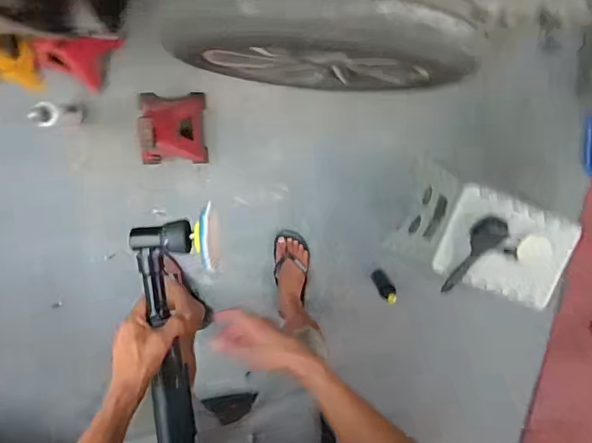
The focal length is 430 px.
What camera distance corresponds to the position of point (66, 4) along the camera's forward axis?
73.6 cm

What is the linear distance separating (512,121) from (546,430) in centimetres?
115.2

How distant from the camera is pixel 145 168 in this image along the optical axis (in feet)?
4.08

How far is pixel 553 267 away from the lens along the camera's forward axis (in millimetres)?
1001

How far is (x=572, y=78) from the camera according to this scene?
4.019 ft

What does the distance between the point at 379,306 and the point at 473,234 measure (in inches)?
25.13

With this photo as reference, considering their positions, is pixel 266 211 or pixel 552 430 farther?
pixel 552 430

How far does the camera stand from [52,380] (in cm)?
133.4

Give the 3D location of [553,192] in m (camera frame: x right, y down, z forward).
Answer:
(0.857, -0.097, 1.426)

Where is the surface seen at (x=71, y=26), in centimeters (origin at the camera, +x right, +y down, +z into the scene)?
(-39.5, -34.3, 75.7)

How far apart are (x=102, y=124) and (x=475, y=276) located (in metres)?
1.05

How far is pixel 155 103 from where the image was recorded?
118.0 centimetres

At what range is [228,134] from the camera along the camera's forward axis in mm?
1214

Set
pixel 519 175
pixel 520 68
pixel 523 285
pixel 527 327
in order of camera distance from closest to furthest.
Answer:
pixel 523 285 → pixel 527 327 → pixel 520 68 → pixel 519 175

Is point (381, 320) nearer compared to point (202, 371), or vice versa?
point (202, 371)

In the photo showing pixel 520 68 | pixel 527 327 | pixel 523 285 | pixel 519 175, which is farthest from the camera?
pixel 519 175

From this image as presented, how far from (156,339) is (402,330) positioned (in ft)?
3.64

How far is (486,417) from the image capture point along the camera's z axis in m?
1.41

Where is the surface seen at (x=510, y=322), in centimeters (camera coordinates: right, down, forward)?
(61.9, 29.1, 125.2)

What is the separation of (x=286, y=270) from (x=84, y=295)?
0.62 metres

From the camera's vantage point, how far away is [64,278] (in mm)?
1334

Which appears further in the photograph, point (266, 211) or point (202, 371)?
point (266, 211)

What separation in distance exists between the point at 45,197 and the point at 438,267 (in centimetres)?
112.6
